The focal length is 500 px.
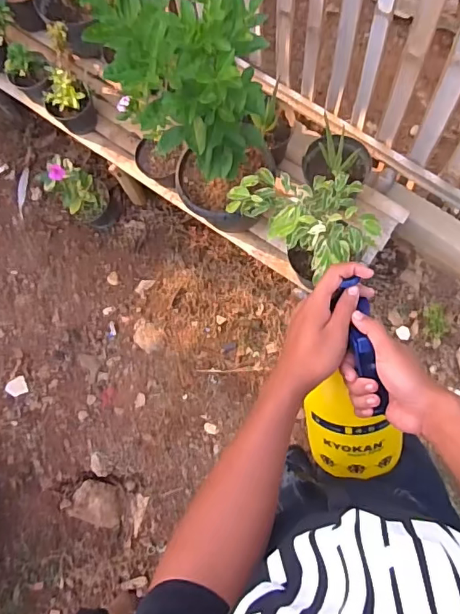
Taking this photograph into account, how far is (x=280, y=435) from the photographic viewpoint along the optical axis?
50.8cm

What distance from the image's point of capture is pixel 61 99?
1411 mm

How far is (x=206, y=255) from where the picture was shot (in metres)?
1.606

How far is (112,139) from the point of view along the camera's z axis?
150.2 centimetres

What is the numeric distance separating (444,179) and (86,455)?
1.285 m

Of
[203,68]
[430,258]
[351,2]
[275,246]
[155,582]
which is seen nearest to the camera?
[155,582]

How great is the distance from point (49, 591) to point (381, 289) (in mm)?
1330

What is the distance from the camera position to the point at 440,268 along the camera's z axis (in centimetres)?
147.2

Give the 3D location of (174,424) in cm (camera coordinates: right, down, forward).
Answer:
(-16.4, 35.2, 148.9)

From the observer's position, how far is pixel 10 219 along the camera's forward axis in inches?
70.58

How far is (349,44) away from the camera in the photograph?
1.154 metres

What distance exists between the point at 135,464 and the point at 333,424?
1007mm

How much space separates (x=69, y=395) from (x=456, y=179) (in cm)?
126.9

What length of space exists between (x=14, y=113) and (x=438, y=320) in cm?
162.5

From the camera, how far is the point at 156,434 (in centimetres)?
148.7

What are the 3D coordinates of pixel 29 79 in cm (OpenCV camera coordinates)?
(-60.5, -68.5, 152.1)

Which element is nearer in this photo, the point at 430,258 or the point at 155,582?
the point at 155,582

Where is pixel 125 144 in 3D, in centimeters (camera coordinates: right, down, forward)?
(-31.3, -48.9, 150.2)

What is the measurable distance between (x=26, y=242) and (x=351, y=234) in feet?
4.042

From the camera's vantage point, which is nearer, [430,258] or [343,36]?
[343,36]

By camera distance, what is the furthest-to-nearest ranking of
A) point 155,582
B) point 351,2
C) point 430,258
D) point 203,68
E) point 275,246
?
1. point 430,258
2. point 275,246
3. point 351,2
4. point 203,68
5. point 155,582

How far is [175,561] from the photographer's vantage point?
0.446m

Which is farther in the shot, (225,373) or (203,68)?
(225,373)
